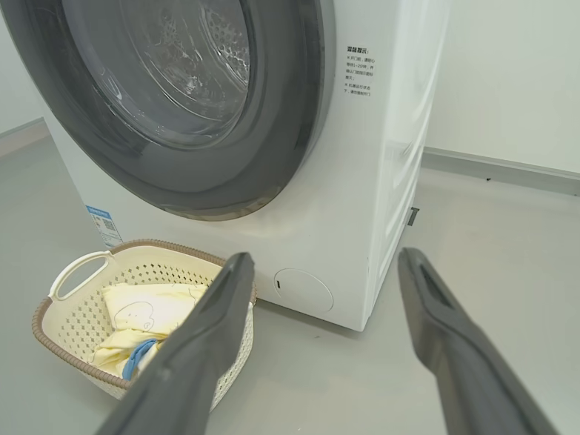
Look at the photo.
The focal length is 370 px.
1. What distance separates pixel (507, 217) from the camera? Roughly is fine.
88cm
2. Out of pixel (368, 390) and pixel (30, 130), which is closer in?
pixel (368, 390)
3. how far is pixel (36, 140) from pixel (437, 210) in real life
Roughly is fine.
138cm
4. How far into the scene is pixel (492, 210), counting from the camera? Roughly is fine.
90cm
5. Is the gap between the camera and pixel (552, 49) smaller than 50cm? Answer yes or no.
no
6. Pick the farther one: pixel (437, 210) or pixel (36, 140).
pixel (36, 140)
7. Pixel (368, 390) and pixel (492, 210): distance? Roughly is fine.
60cm
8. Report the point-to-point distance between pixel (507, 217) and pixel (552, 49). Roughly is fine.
40cm
